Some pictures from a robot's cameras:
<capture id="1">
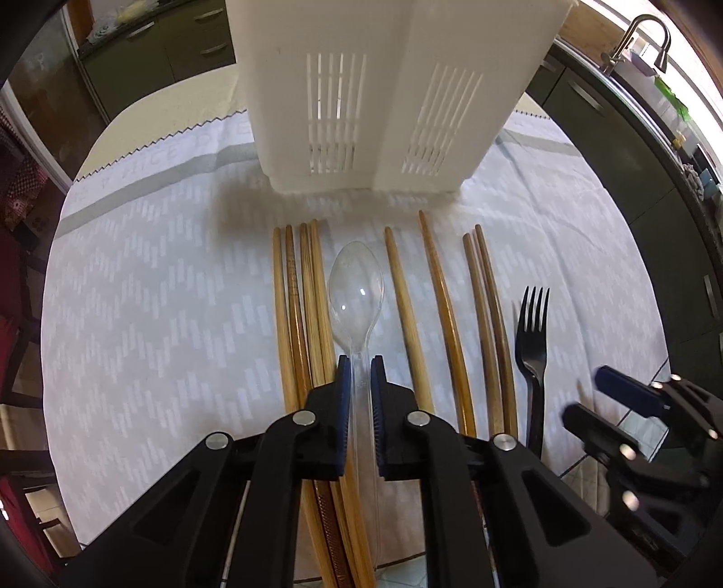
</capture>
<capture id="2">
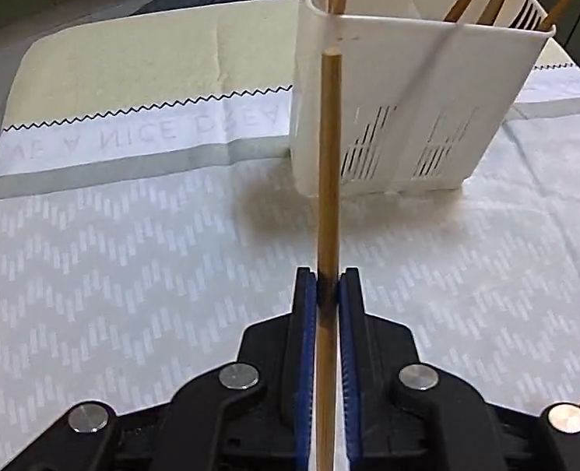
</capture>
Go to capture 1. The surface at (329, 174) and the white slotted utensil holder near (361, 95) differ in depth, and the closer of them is the white slotted utensil holder near (361, 95).
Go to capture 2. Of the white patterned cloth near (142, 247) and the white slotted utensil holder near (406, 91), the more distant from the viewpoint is the white patterned cloth.
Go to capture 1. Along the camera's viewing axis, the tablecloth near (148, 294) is 13.7 centimeters out.
